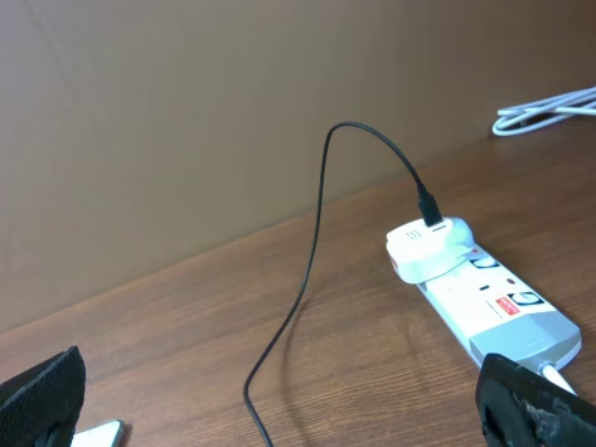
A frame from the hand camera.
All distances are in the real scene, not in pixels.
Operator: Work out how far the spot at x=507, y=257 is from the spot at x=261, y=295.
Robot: About 25.8 cm.
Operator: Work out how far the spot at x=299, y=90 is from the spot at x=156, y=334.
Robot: About 36.9 cm.
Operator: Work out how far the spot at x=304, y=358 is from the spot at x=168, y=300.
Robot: About 26.7 cm.
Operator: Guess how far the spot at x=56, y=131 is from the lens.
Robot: 55.2 cm.
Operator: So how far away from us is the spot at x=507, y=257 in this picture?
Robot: 37.7 cm or so.
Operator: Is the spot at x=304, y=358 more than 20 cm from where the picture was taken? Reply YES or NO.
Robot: YES.
